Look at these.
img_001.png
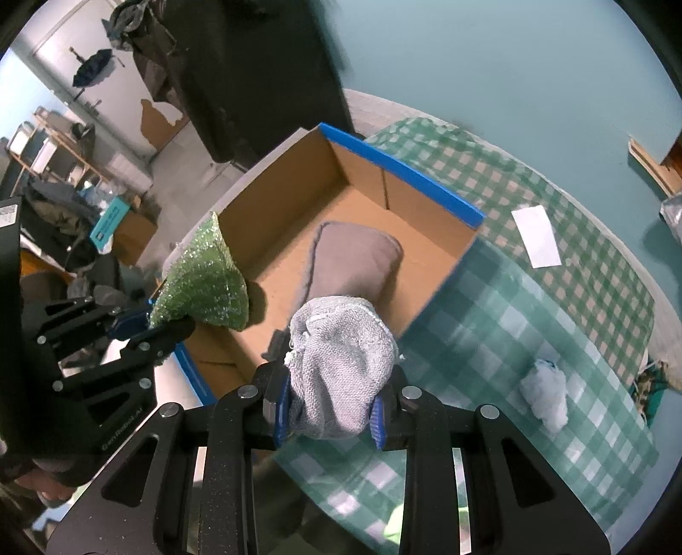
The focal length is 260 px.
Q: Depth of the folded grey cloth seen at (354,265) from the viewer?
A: about 301 mm
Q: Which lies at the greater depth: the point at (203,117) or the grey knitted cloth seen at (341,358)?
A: the point at (203,117)
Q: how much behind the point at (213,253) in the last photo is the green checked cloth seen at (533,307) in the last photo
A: about 109 mm
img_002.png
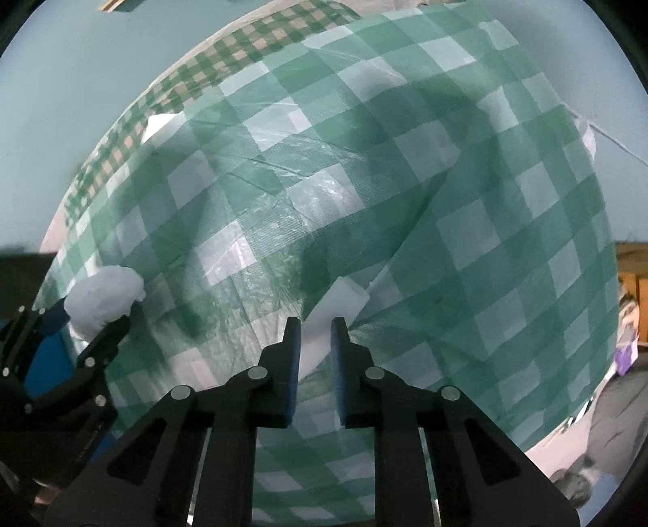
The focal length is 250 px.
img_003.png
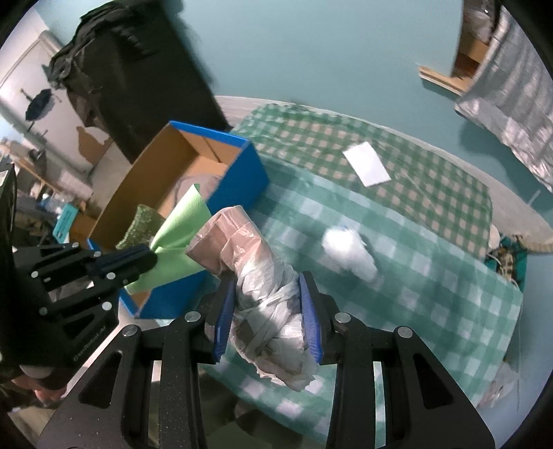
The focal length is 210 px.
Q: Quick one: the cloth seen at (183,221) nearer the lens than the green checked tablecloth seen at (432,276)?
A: yes
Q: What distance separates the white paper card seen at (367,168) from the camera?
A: about 709 mm
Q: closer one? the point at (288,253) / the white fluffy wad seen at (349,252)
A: the white fluffy wad seen at (349,252)
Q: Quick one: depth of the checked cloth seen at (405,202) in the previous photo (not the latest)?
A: about 130 mm
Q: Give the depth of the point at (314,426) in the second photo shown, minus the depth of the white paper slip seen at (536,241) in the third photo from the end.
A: -421 mm
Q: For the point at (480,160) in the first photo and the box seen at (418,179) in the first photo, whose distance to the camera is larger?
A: the point at (480,160) in the first photo
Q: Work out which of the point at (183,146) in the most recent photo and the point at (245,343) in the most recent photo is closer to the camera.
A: the point at (245,343) in the most recent photo
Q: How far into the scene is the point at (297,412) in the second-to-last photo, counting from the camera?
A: about 146 mm
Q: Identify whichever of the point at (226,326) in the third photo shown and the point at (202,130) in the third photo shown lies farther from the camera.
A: the point at (202,130) in the third photo shown
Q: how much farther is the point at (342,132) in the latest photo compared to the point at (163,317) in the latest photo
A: about 509 mm
